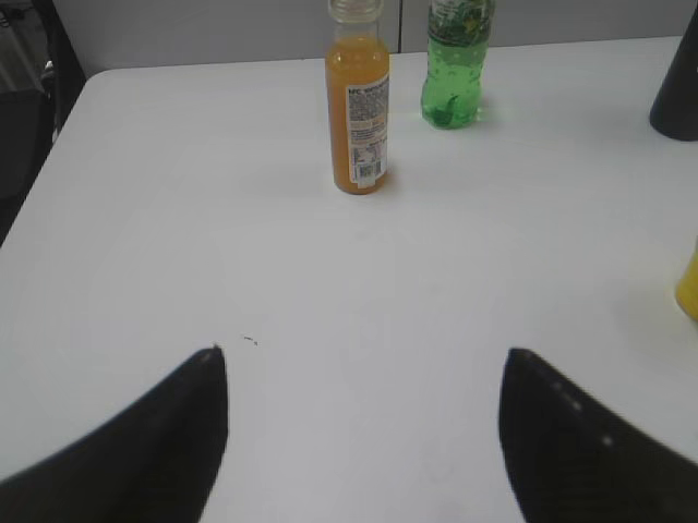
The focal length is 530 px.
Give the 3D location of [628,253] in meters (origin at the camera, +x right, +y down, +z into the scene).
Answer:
(0.230, 0.006, 0.449)

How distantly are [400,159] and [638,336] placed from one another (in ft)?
0.878

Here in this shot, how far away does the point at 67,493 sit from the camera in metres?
0.067

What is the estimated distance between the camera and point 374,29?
41.0 centimetres

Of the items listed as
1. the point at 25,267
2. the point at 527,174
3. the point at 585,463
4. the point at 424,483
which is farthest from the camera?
the point at 527,174

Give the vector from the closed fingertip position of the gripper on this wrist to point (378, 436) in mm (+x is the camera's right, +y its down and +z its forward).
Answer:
(15, 91, 229)

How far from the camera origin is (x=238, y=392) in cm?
37.1

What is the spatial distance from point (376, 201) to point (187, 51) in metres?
0.336

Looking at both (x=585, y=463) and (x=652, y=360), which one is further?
(x=652, y=360)

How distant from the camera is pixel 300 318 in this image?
0.412 m

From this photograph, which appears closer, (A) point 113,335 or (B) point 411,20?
(A) point 113,335

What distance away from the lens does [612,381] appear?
36.9 cm

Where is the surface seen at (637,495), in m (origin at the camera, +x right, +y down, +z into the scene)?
(0.035, 0.031, 0.067)

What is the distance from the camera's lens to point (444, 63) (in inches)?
20.68

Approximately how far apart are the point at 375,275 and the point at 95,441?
0.365 meters

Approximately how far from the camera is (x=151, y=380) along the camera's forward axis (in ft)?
1.238

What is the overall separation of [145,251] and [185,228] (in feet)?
0.130

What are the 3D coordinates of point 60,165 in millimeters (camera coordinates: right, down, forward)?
(-289, -80, 534)

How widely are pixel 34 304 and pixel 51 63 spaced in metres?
0.401

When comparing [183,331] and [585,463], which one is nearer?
[585,463]

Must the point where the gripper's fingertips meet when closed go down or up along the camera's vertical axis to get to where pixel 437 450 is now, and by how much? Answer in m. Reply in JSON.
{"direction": "down", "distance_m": 0.098}

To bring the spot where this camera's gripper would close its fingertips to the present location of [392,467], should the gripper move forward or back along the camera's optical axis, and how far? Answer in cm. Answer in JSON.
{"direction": "forward", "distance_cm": 21.6}

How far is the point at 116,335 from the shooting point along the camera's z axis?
40.2 centimetres

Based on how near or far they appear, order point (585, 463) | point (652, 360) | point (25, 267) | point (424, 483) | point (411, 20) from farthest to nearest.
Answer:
1. point (411, 20)
2. point (25, 267)
3. point (652, 360)
4. point (424, 483)
5. point (585, 463)

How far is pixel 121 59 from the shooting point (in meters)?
0.659

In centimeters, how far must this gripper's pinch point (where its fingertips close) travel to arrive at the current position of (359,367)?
26.9

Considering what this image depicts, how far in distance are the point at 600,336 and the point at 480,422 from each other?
0.117 m
